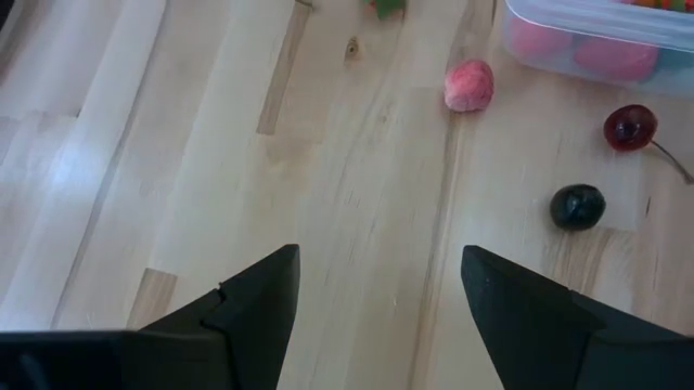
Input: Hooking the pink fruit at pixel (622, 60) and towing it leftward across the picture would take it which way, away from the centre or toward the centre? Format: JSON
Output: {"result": "toward the centre"}
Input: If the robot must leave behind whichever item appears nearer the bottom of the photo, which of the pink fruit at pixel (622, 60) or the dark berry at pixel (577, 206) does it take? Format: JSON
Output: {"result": "the pink fruit"}
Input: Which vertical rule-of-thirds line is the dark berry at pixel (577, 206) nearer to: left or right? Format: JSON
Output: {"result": "right"}
